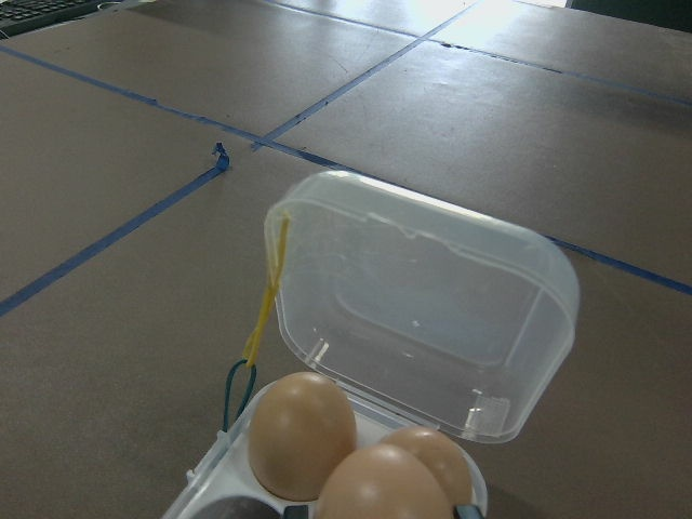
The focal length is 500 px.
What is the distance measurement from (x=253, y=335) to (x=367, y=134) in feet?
0.956

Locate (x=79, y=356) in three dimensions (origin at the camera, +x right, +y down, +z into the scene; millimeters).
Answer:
(-146, 52, 274)

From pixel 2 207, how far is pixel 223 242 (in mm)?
167

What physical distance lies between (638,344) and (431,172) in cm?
22.1

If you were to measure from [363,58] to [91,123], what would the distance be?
0.357 metres

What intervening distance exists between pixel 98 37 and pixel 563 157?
586 millimetres

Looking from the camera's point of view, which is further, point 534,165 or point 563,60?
point 563,60

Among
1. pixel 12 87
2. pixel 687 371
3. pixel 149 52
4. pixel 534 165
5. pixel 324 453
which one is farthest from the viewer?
pixel 149 52

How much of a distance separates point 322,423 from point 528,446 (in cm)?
12.8

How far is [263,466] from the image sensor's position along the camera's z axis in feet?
0.599

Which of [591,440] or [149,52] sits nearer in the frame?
[591,440]

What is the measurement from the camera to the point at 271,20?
0.765m

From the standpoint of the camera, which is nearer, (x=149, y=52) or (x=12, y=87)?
(x=12, y=87)

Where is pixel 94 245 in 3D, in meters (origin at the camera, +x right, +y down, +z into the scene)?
(-0.173, -0.011, 0.346)

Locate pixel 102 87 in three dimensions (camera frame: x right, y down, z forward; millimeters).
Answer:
(-261, -187, 536)

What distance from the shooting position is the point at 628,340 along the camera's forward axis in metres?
0.317

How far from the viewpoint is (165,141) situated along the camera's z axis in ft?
1.505

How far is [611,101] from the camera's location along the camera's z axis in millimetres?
634

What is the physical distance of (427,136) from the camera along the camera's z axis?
50.9 centimetres

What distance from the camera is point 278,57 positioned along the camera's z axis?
2.105 ft

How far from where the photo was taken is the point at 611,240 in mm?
400

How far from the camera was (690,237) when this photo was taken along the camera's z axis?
411 millimetres

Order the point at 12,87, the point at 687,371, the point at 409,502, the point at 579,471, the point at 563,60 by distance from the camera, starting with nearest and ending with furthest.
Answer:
the point at 409,502
the point at 579,471
the point at 687,371
the point at 12,87
the point at 563,60
